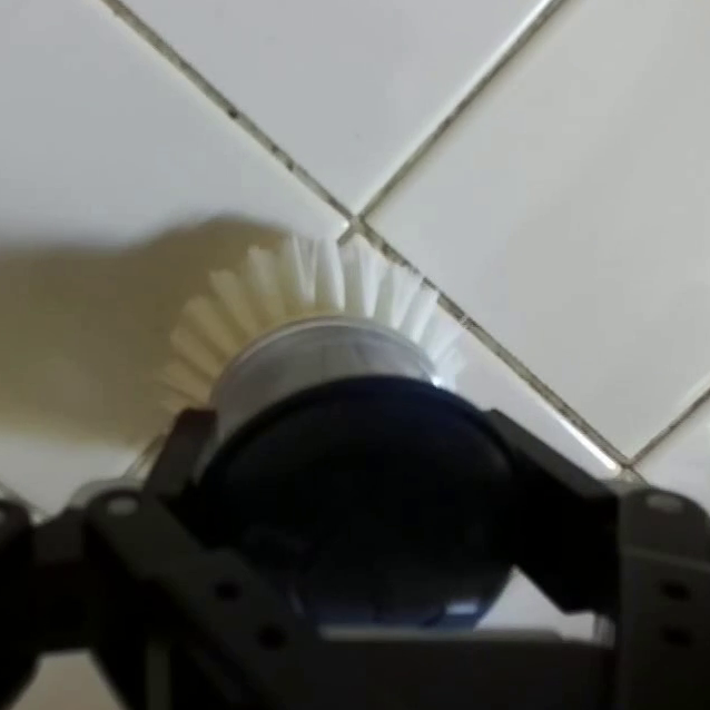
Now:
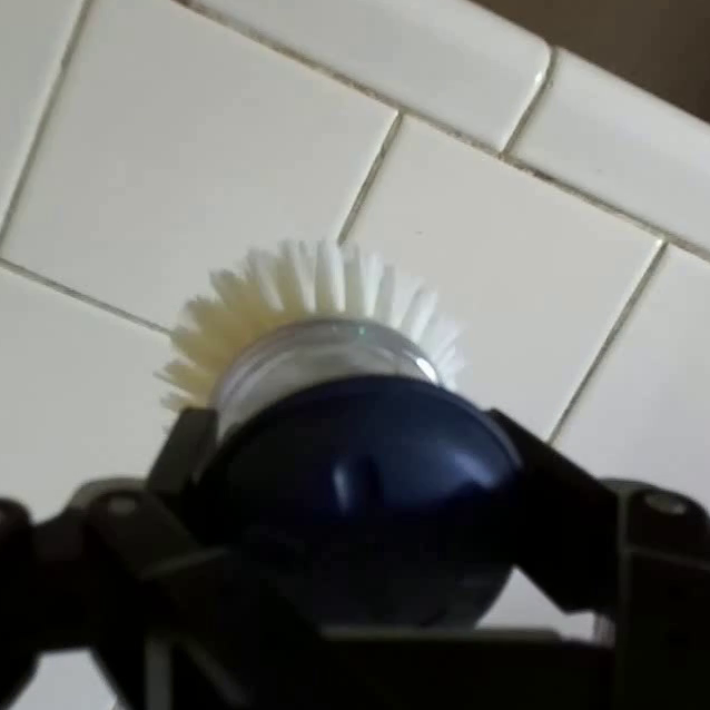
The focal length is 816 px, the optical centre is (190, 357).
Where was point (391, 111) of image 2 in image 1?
out of view
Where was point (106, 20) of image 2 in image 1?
out of view
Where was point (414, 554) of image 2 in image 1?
moved
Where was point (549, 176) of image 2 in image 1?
out of view
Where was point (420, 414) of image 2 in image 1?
moved
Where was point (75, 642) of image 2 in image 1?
on the gripper
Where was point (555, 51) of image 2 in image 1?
out of view
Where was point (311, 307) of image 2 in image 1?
moved
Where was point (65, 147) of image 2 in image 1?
out of view
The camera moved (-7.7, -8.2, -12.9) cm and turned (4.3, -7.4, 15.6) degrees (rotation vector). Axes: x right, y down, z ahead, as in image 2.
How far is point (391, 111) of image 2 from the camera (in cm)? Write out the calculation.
Same point in image 1: out of view, so can't triangulate
Depth by eye ≈ 28.2 cm
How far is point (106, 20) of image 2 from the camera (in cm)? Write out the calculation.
Same point in image 1: out of view, so can't triangulate
Depth by eye ≈ 26.8 cm
